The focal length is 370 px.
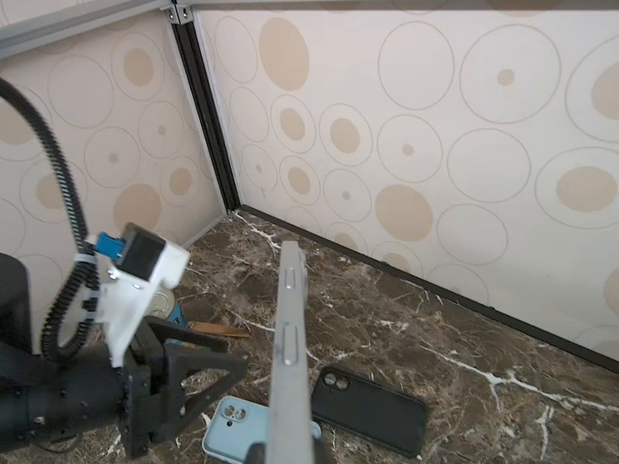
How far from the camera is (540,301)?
1.874 ft

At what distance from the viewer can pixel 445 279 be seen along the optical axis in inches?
25.91

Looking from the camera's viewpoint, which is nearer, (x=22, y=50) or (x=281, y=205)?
(x=22, y=50)

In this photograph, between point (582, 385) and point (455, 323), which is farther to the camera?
point (455, 323)

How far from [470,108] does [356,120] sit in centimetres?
17.1

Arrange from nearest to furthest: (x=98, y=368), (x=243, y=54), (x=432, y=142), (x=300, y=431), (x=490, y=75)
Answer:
(x=300, y=431) < (x=98, y=368) < (x=490, y=75) < (x=432, y=142) < (x=243, y=54)

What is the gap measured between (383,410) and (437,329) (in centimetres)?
15.4

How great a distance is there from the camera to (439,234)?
62.0 centimetres

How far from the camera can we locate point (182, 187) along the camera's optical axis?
0.815 meters

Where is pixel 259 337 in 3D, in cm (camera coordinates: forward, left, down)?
(59.7, 8.2, 16.4)

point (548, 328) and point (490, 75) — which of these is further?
point (548, 328)

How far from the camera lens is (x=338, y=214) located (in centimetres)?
73.7

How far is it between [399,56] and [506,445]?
476 millimetres

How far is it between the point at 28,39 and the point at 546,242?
29.95 inches

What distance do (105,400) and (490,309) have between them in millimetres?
575

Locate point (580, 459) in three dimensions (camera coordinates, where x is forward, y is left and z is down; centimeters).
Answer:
(43.1, -31.0, 24.6)

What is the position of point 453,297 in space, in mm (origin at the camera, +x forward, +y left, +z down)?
(631, -240, 105)

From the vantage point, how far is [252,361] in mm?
564

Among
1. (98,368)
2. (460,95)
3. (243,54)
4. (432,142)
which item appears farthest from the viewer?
(243,54)

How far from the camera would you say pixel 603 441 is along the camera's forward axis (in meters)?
0.443

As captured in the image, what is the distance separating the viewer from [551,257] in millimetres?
527

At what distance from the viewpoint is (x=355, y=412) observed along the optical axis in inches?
19.25

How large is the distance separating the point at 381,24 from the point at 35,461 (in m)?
0.724
